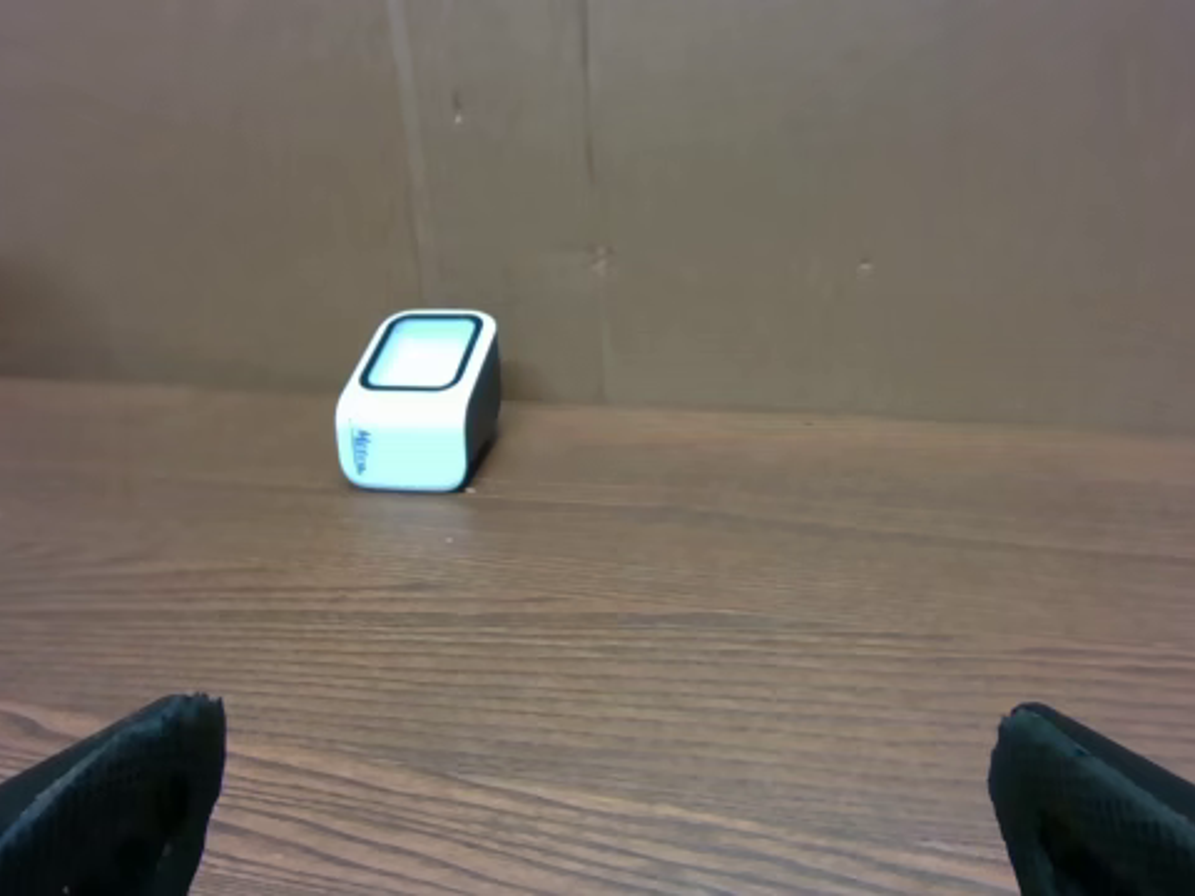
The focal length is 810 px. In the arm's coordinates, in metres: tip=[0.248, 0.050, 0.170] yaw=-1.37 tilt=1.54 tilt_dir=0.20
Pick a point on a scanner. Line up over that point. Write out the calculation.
Scanner: pixel (421, 404)
Going straight down, the gripper lands: below the picture
Error right in the picture ≈ -0.128 m
Error up in the picture ≈ 0.400 m
Picture right, in the arm's axes = (cos(yaw), sin(yaw)) = (cos(-1.37), sin(-1.37)) = (0.199, -0.980)
Picture up, in the arm's axes = (-sin(yaw), cos(yaw)) = (0.980, 0.199)
Move = error right × picture right + error up × picture up = -0.128 × (0.199, -0.980) + 0.400 × (0.980, 0.199) = (0.367, 0.205) m
Goal = tip + move = (0.248, 0.050) + (0.367, 0.205) = (0.615, 0.255) m
Length of the move = √(0.367² + 0.205²) = 0.420 m
Already lined up (within 0.02 m)? 0.420 ≥ 0.02, so no
